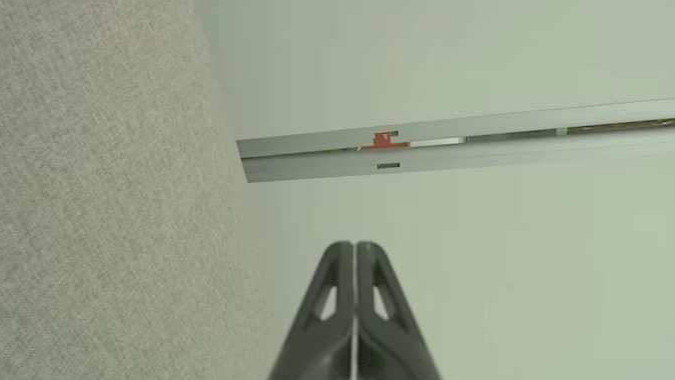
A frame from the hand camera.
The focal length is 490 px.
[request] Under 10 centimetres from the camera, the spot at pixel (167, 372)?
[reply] No
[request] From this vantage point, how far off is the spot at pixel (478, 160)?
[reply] Approx. 73.2 centimetres
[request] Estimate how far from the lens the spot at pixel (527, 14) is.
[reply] Approx. 63.3 centimetres
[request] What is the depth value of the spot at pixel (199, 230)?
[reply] Approx. 32.3 centimetres
